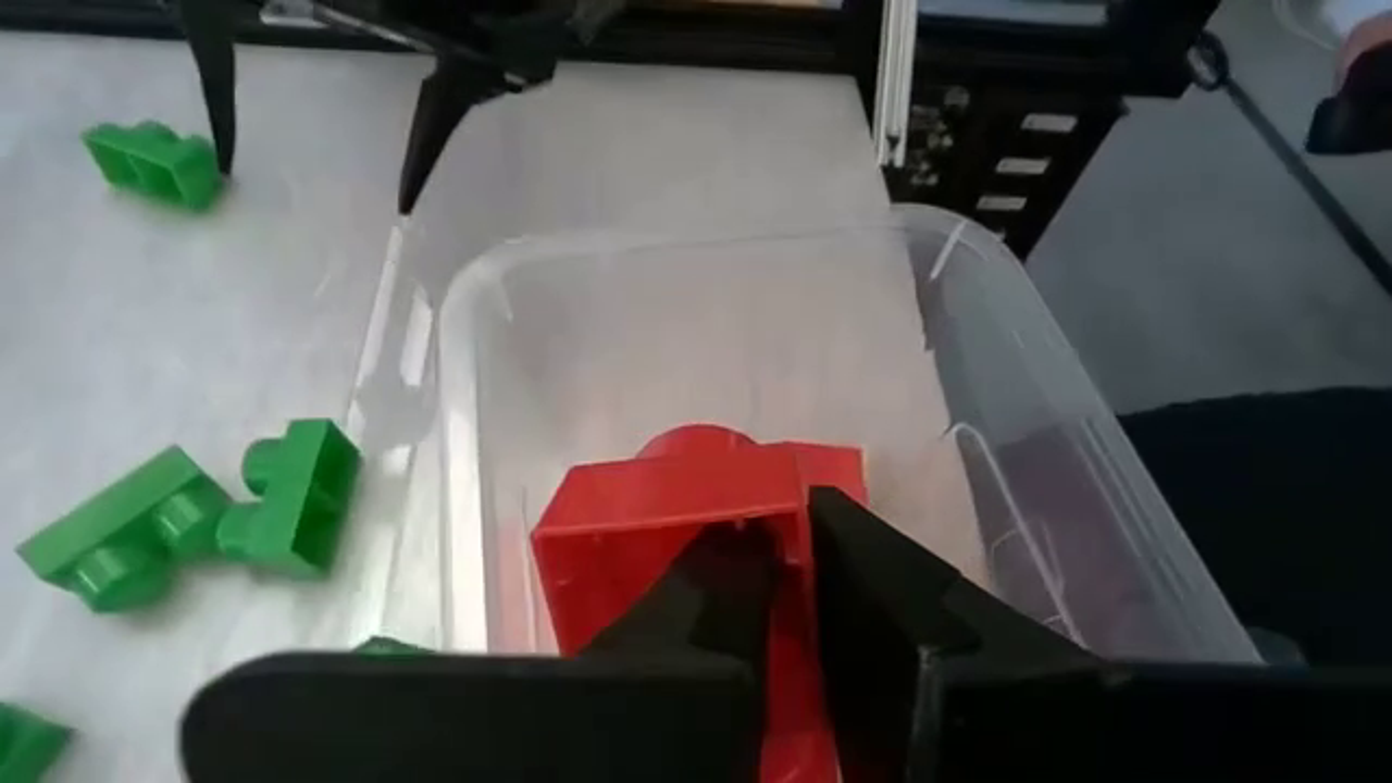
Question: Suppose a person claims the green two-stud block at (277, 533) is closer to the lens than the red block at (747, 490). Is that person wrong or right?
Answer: wrong

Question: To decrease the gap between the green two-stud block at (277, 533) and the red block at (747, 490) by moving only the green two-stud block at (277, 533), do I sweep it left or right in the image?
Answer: right

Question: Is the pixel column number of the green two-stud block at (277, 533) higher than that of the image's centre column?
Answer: no

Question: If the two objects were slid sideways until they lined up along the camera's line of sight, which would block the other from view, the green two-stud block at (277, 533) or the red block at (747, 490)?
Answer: the red block

